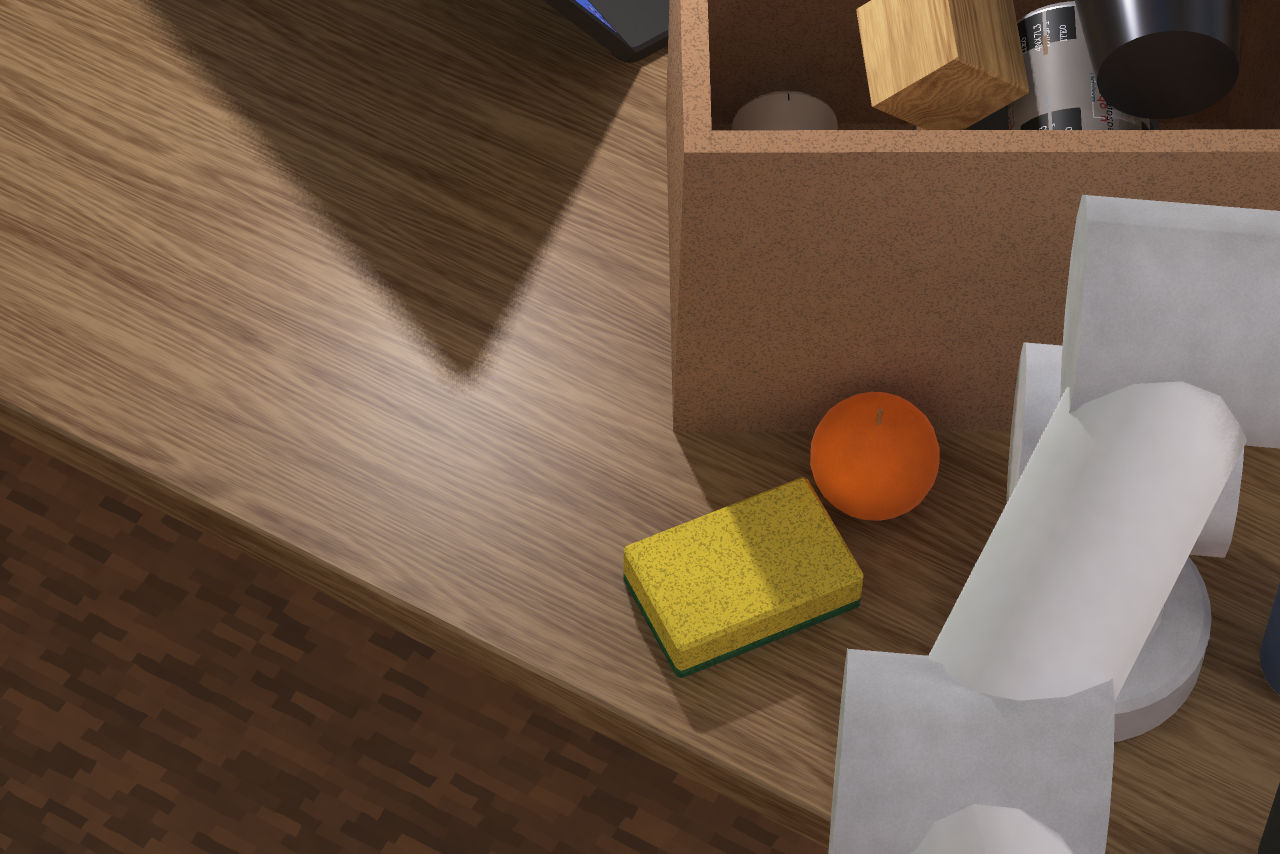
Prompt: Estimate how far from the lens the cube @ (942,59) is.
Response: It's 1.7 metres away.

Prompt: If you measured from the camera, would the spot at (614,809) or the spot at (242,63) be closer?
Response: I'd say the spot at (242,63).

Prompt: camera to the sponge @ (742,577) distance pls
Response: 1.8 metres from the camera.

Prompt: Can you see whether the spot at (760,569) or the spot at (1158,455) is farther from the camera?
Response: I think the spot at (760,569).

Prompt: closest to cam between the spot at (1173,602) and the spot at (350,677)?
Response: That would be the spot at (1173,602).

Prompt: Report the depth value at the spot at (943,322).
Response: I'd estimate 1.8 metres.

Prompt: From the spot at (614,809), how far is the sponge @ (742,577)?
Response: 0.7 metres or so.

